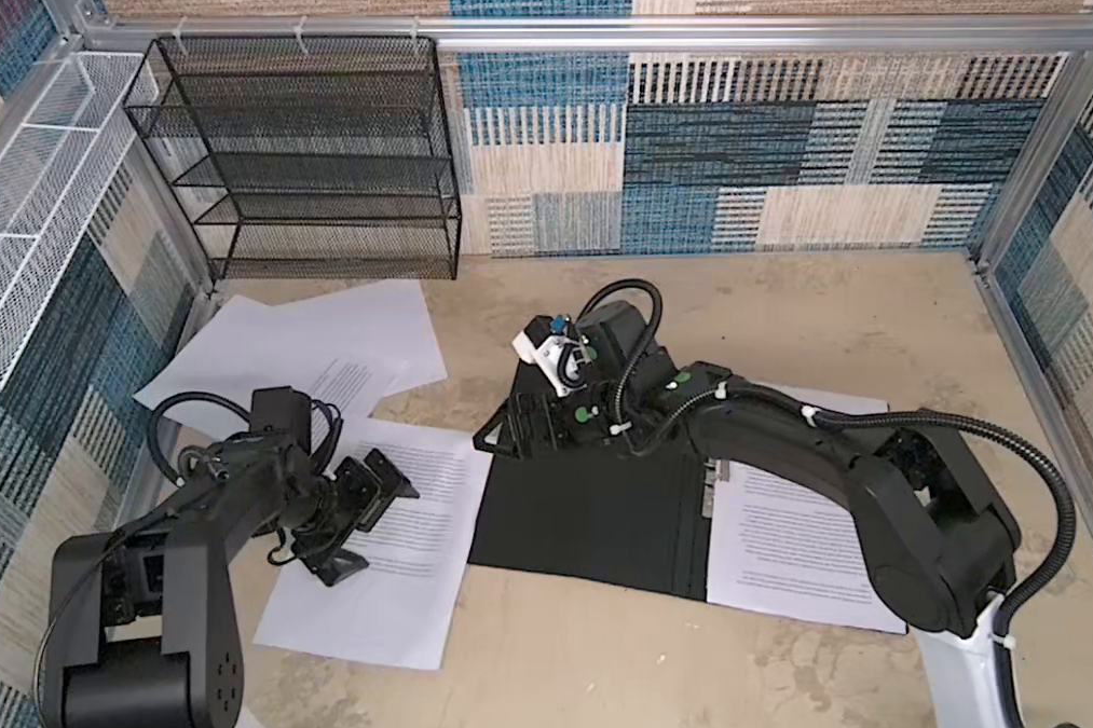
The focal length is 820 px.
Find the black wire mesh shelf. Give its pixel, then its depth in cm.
(285, 158), 112.1 cm
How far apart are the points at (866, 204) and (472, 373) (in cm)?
63.3
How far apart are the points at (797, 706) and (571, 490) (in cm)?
33.7
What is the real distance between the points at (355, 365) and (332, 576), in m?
0.33
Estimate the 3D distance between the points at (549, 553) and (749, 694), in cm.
25.7
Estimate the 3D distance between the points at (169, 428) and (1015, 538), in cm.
97.6
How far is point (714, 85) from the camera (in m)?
1.06
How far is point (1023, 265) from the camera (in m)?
1.19
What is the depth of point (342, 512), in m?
0.82
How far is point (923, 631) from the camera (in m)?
0.58
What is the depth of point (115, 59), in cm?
96.1
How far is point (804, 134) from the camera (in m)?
1.12
